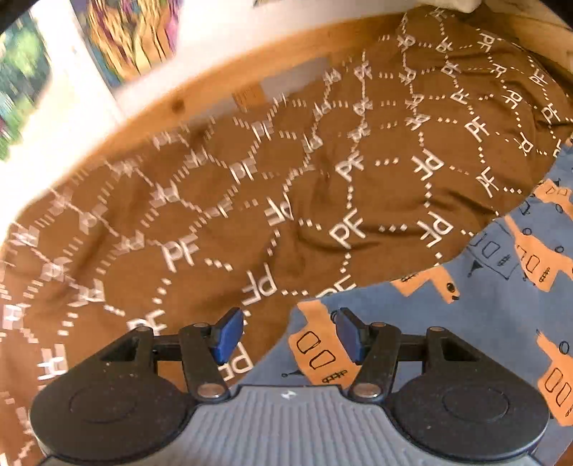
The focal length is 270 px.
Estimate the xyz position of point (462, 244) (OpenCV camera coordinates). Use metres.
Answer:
(0.147, -0.003, 0.191)

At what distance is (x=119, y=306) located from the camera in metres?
0.19

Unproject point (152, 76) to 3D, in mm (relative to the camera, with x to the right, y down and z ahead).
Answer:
(-228, -284, 329)

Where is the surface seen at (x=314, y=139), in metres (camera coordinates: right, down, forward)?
(0.034, -0.144, 0.332)

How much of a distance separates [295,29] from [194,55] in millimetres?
191

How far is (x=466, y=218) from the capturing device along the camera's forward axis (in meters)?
0.20

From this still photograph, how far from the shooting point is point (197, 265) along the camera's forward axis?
218 millimetres

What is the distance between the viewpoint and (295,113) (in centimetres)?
35.1

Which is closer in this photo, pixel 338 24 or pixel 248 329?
pixel 248 329

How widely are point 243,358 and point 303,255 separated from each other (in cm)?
10.2

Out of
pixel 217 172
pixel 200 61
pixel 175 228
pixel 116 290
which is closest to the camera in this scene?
pixel 116 290

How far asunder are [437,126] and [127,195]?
1.165 feet

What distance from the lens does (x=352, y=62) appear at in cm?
33.5

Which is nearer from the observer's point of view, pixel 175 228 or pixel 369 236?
pixel 369 236

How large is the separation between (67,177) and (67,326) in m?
0.28

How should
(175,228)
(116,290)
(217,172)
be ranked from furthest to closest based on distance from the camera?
(217,172) > (175,228) > (116,290)

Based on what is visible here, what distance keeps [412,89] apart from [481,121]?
0.405ft

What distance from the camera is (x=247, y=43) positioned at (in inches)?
14.17

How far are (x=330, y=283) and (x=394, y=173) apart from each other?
0.12 meters

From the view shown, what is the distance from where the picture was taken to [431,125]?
9.42 inches

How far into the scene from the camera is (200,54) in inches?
13.49

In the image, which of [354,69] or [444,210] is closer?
[444,210]

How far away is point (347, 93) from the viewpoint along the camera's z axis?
34.2 centimetres
